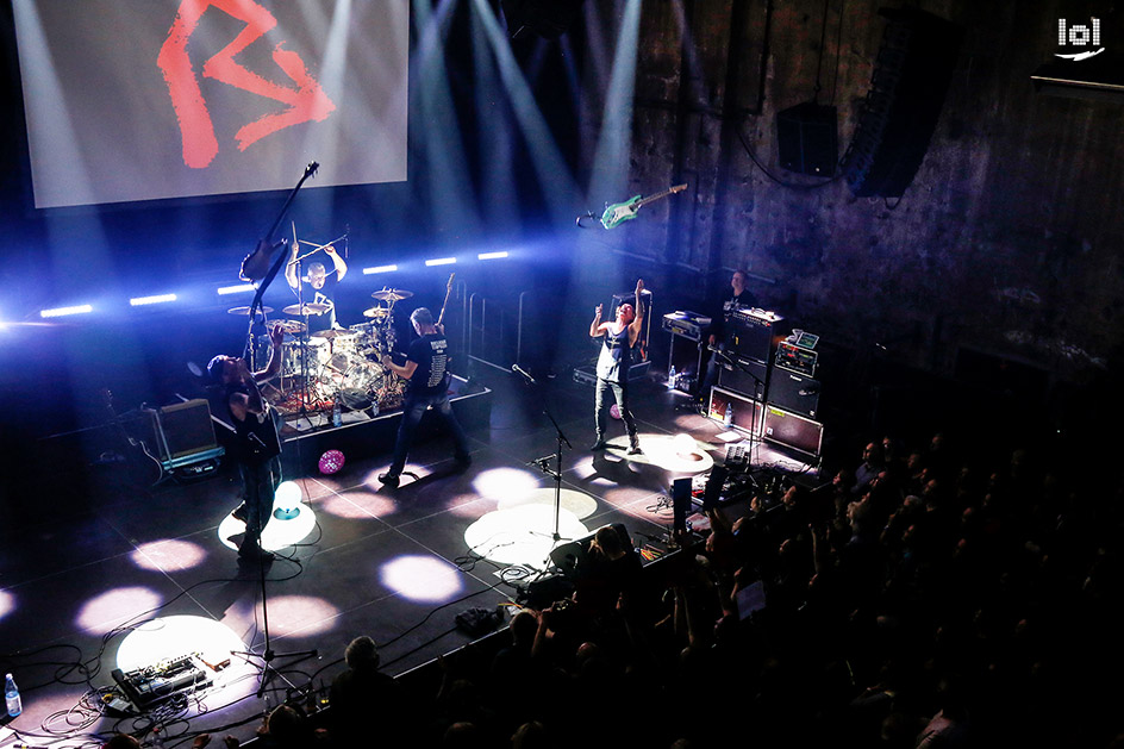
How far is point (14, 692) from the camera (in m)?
5.465
